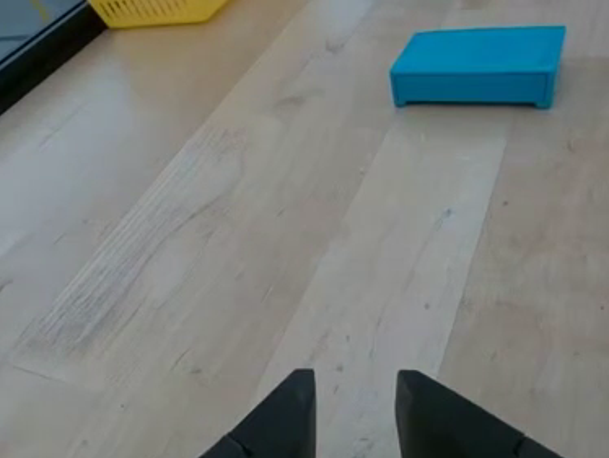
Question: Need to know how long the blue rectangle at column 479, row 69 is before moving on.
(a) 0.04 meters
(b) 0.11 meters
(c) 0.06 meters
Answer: (c)

